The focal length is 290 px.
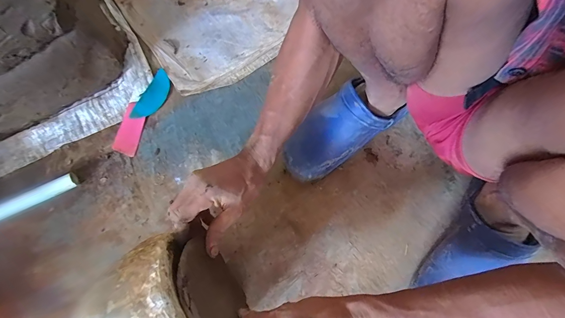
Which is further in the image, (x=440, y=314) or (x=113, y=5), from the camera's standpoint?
(x=113, y=5)

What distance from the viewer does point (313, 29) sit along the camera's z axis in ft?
1.169

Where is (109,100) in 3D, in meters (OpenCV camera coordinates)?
(-0.340, -0.116, 0.576)

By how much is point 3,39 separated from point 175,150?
27.8cm

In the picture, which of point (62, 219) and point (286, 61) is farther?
point (62, 219)

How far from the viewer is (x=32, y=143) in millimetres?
551

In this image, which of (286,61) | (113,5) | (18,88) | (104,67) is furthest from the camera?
(113,5)

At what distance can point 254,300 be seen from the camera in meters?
0.434

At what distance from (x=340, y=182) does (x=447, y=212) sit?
0.580 feet

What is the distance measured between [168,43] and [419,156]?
0.549 metres

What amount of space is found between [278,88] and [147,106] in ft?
1.025

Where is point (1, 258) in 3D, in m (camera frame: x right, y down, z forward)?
(-0.453, 0.161, 0.472)

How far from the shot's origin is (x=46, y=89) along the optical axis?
50.1cm

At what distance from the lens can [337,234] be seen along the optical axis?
1.534 ft

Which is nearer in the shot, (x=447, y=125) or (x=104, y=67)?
(x=447, y=125)

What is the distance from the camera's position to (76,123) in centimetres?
56.0

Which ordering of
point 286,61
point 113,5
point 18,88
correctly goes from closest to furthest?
point 286,61 < point 18,88 < point 113,5

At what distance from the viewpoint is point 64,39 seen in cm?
46.5

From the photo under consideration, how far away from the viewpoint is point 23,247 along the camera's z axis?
48.0cm

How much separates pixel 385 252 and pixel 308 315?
20.4 centimetres

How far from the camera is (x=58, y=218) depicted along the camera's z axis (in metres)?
0.498

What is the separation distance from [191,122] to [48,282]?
1.111ft

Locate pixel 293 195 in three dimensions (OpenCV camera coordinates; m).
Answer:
(0.019, 0.061, 0.495)
